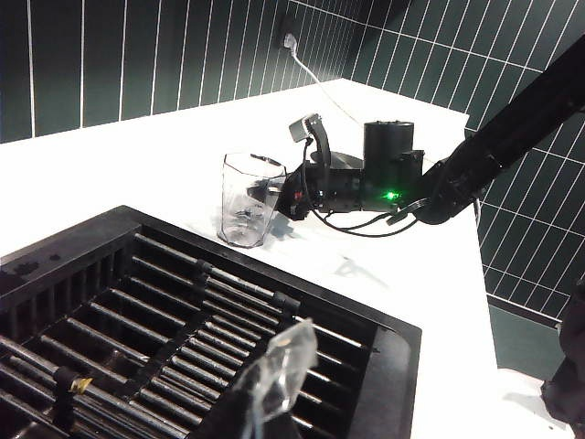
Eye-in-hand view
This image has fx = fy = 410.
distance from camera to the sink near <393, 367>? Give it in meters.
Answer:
~0.387 m
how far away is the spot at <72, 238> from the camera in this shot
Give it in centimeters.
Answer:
~44.3 cm
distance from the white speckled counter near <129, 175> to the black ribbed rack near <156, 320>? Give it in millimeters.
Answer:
~259 mm
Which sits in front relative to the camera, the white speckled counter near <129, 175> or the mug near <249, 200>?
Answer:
The mug
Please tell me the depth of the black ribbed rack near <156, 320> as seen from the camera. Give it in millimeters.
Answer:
~473 mm
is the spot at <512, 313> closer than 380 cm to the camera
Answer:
Yep
